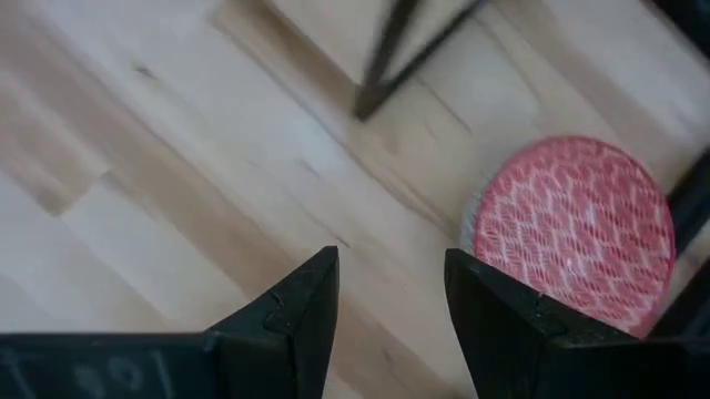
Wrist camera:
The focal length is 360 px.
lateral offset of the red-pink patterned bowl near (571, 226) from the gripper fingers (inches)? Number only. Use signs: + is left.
-4.4

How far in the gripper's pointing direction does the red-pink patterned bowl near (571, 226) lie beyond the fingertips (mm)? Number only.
92

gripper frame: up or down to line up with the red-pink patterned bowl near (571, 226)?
down

